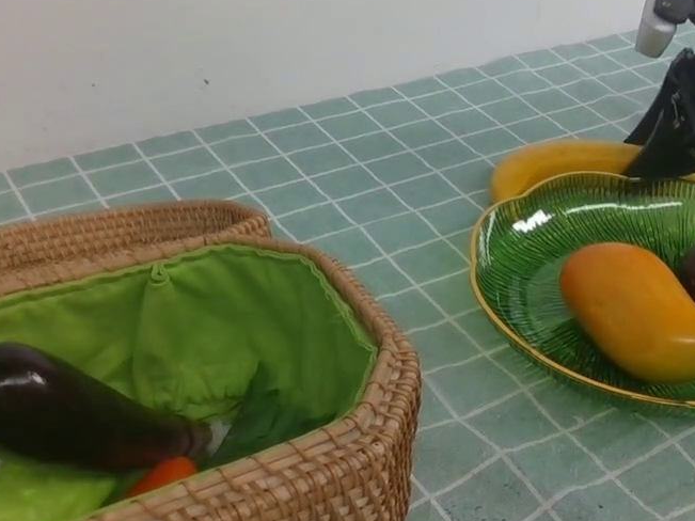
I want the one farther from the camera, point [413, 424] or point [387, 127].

point [387, 127]

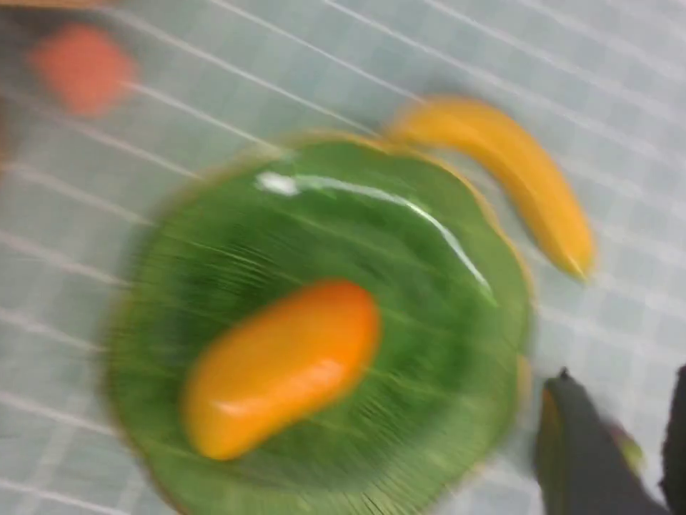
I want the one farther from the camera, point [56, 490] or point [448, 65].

point [448, 65]

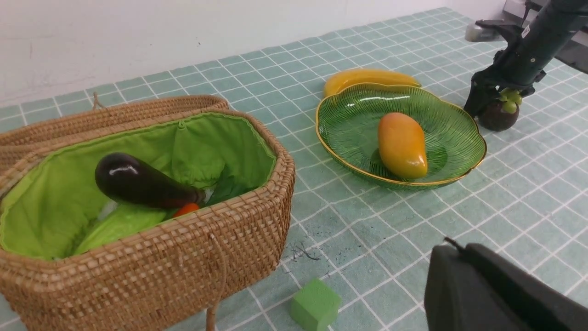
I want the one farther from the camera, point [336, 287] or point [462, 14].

point [462, 14]

